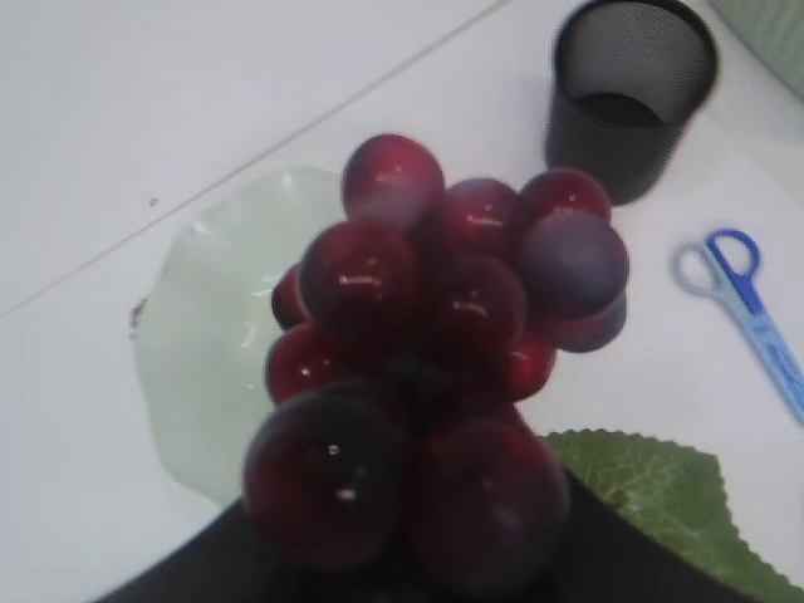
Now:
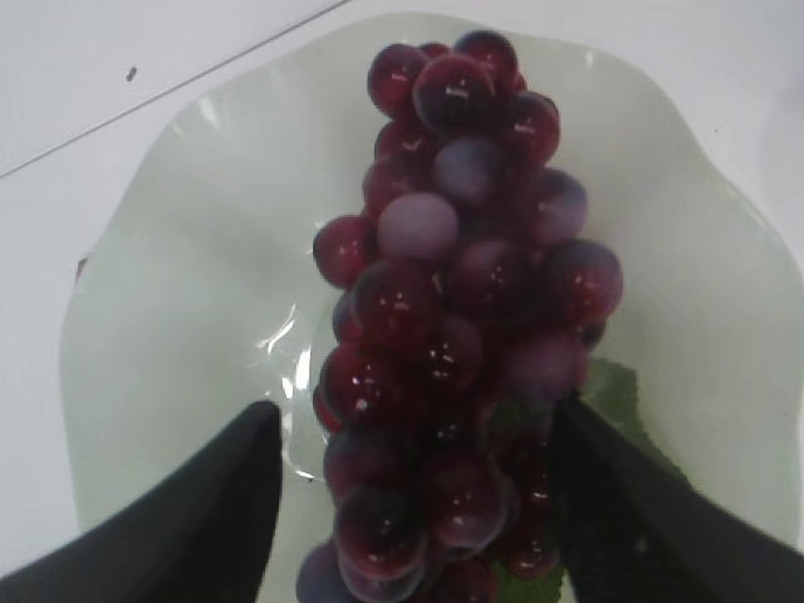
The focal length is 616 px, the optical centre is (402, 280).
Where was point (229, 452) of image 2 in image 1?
on the gripper
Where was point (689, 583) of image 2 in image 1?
on the gripper
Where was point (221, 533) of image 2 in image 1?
on the gripper
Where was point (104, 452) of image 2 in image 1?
[161, 392]
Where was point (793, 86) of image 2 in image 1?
[505, 168]
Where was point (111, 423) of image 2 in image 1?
[163, 378]
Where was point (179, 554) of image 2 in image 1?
on the gripper
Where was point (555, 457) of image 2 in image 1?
on the gripper
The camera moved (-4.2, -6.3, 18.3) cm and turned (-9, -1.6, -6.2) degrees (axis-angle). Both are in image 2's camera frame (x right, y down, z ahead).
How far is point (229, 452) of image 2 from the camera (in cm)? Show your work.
Match in image 1: it moves with the camera, so can't triangulate
Depth by eye ≈ 9.5 cm
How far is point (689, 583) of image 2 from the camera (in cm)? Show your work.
Match in image 1: it moves with the camera, so can't triangulate
Depth by eye ≈ 6.6 cm
